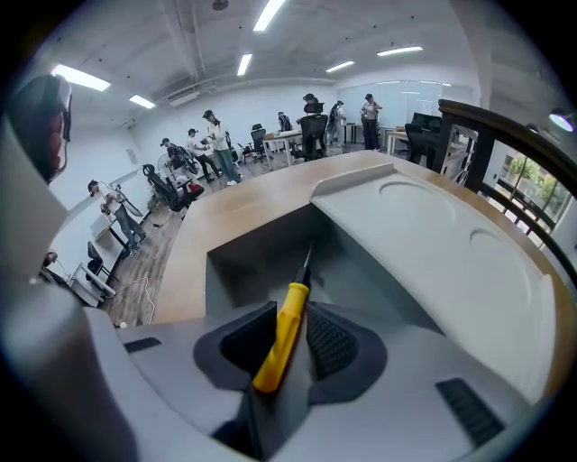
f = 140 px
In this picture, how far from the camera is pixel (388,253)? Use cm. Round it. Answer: That's 8 cm.
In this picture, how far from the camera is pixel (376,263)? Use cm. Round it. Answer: That's 9 cm.
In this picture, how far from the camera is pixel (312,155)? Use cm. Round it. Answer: That's 204 cm.
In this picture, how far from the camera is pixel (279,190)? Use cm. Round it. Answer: That's 34 cm.
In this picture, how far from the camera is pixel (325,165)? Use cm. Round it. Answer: That's 44 cm.
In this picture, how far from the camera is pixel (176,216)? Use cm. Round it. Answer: That's 237 cm.
